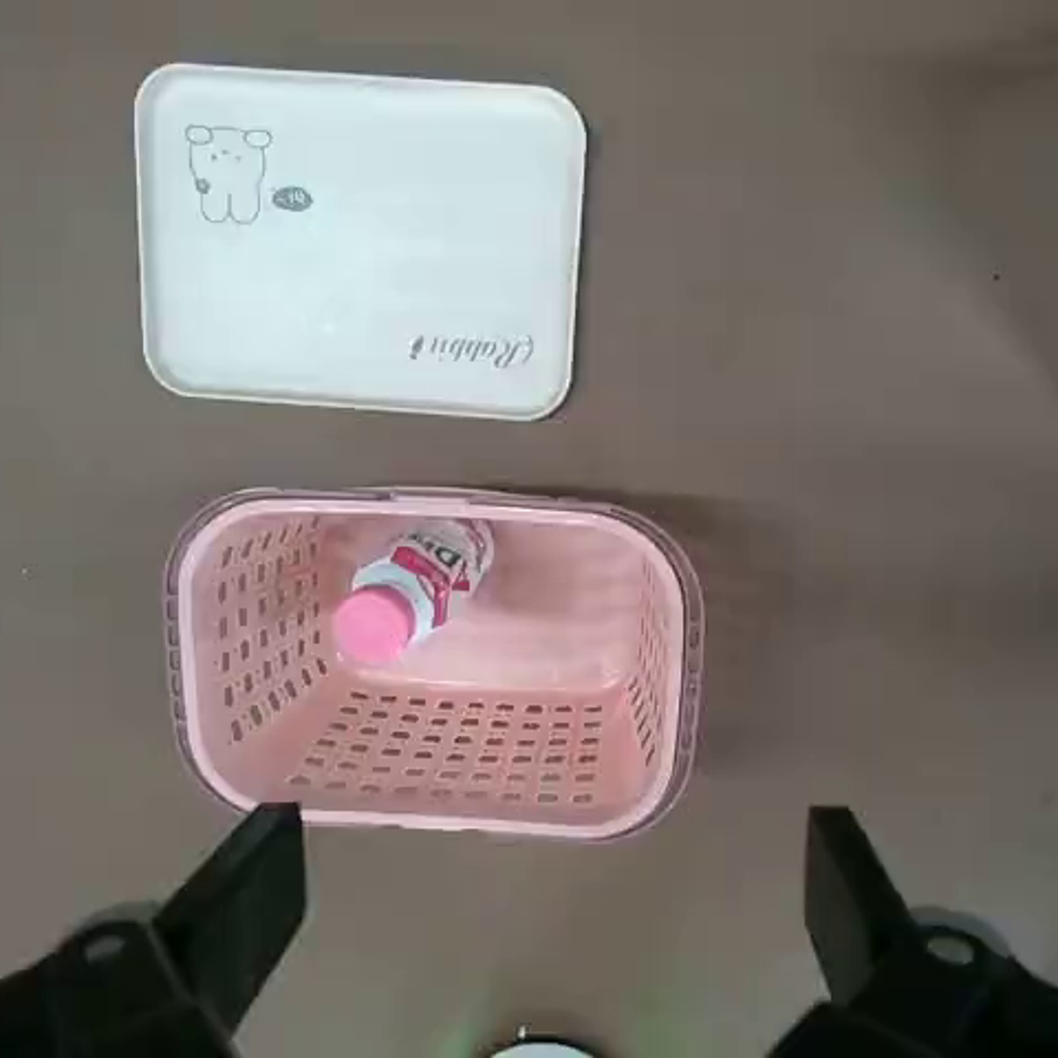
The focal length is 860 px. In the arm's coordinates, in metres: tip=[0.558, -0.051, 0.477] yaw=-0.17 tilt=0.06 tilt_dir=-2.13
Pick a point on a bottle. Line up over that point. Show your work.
Bottle: at (433, 567)
Spot straight below the gripper: (613, 528)
Error right in the picture ≈ -0.105 m
Error up in the picture ≈ -0.026 m
Picture right, in the arm's axes = (cos(yaw), sin(yaw)) = (cos(-0.17), sin(-0.17)) = (0.986, -0.169)
Picture up, in the arm's axes = (-sin(yaw), cos(yaw)) = (0.169, 0.986)
Move = error right * picture right + error up * picture up = -0.105 * (0.986, -0.169) + (-0.026) * (0.169, 0.986) = (-0.108, -0.008) m
Target = tip + move = (0.558, -0.051) + (-0.108, -0.008) = (0.450, -0.059) m
Length of the move = sqrt((-0.108)^2 + (-0.008)^2) = 0.108 m
Already lined up (within 0.02 m)? 0.108 >= 0.02, so no
